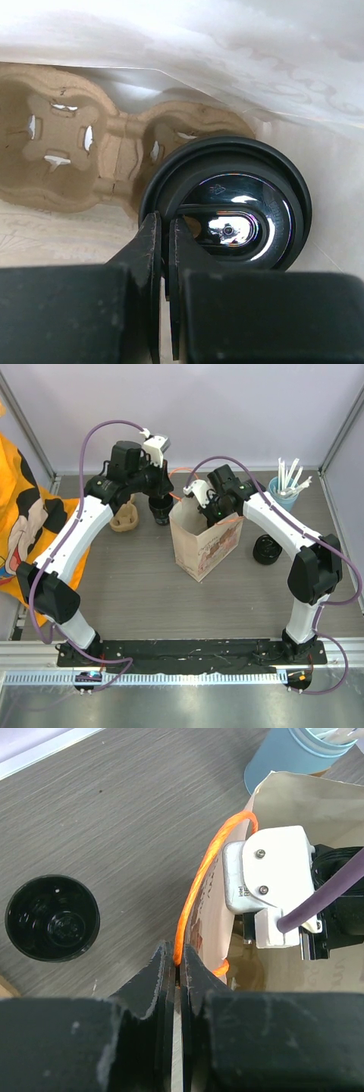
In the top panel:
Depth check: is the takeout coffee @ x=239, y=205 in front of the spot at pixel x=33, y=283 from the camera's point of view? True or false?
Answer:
False.
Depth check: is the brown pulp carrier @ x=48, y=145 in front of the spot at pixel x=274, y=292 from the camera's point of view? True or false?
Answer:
False.
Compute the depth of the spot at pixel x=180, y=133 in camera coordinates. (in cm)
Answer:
About 27.3 cm from the camera.
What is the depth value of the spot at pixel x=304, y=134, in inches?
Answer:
7.7 in or so.
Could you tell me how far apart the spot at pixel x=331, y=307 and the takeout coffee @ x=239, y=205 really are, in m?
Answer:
It's about 0.113 m.
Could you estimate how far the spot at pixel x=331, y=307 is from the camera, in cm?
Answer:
Close to 3.2 cm.
